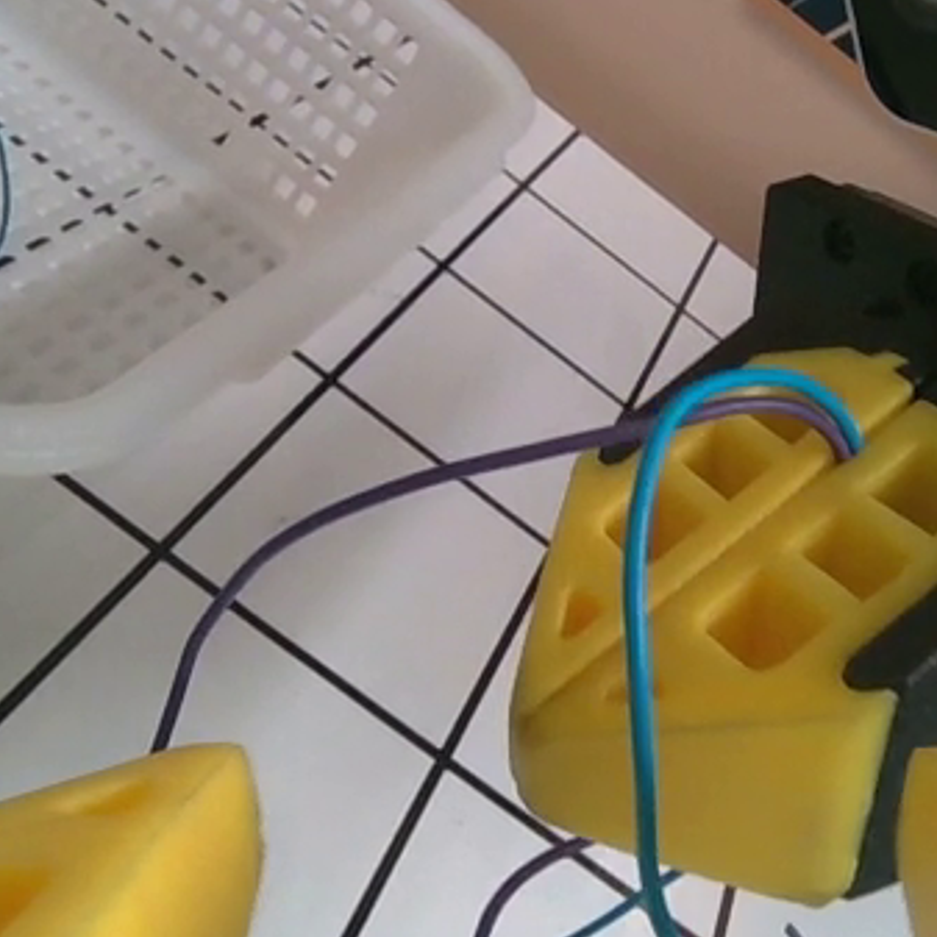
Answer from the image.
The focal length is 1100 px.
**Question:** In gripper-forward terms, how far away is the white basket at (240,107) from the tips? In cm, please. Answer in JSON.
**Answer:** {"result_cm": 34.9}

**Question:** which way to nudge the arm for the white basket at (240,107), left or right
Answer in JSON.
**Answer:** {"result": "left"}

